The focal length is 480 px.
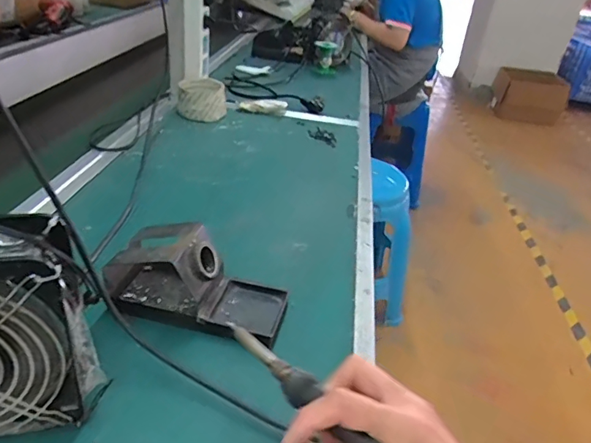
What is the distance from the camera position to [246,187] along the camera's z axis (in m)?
0.716

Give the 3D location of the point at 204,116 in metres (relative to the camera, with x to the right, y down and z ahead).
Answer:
(-0.171, -0.197, 0.896)

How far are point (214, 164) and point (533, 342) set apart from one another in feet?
4.196

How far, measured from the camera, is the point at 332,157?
83.6cm

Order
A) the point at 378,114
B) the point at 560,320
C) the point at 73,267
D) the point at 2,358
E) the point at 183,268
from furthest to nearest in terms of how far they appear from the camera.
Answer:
the point at 378,114
the point at 560,320
the point at 183,268
the point at 73,267
the point at 2,358

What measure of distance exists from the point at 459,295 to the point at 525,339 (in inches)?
10.21

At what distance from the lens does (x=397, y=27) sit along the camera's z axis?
76.15 inches

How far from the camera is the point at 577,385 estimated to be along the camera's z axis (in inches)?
58.37

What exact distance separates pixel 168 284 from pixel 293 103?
0.632m

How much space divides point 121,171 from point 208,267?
347 millimetres

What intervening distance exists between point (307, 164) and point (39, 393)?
1.865 ft

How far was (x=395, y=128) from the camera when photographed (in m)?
2.391

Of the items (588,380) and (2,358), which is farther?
(588,380)

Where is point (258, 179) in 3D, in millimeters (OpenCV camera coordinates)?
(-58, -65, 744)

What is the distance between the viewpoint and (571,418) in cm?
140.3

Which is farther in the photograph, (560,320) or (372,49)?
(372,49)

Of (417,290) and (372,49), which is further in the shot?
(372,49)

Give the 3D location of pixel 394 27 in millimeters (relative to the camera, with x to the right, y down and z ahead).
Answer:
(402, -793, 1947)

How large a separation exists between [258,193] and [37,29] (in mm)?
996

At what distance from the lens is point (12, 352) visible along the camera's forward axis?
29.3 cm

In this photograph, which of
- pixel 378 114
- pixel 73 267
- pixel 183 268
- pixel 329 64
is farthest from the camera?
pixel 378 114

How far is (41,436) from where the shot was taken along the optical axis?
13.24 inches

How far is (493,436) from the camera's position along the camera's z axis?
4.627ft
